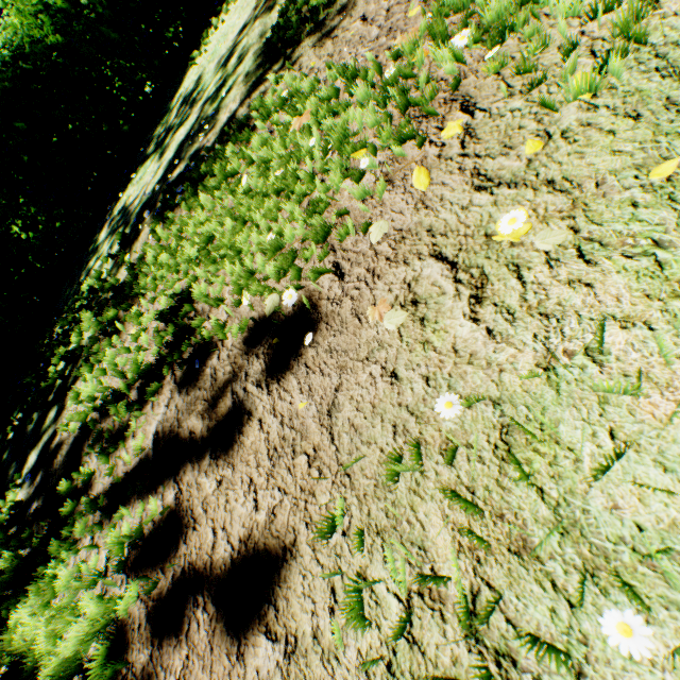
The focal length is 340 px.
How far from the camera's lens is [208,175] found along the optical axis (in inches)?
116

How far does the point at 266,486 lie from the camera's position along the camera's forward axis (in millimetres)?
1478

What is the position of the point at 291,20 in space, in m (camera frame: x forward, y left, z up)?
(3.32, 0.47, 3.12)

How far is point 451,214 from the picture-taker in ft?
4.21

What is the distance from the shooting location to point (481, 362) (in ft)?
3.35

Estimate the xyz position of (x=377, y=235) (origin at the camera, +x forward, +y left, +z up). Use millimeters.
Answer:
(1438, -160, 443)

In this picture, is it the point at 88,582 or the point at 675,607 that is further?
the point at 88,582

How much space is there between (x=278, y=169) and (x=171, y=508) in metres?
2.12

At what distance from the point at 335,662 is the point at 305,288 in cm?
142

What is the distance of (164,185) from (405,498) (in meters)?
4.46

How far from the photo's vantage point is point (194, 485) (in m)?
1.79

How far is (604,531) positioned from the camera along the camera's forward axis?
74 cm

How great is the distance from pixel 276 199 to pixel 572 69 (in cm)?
159

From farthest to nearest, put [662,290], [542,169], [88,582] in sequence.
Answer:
[88,582] → [542,169] → [662,290]

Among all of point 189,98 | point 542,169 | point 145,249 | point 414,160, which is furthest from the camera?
point 189,98

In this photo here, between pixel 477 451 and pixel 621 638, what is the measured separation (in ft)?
1.39

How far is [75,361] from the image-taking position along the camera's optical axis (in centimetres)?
367

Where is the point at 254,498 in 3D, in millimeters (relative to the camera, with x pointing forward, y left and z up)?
(1494, 376, -698)

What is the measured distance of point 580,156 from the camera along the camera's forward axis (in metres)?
1.07

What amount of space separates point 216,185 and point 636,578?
3.19m

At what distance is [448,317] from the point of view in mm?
1138

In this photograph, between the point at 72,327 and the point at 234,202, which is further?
the point at 72,327

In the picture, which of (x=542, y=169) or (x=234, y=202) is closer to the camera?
(x=542, y=169)
